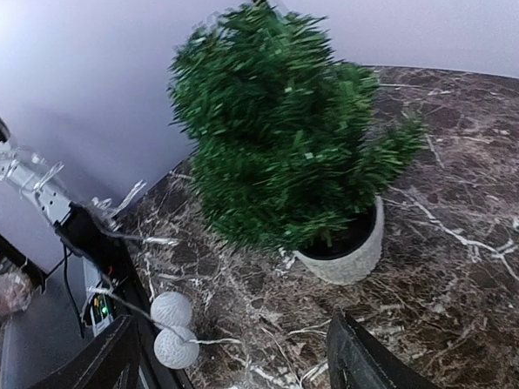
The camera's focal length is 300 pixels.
* **range to the pot @ x=343, y=269 from gripper tips:** 21 cm.
* **EE-frame vertical error the white ball @ x=177, y=354:** Down 20 cm.
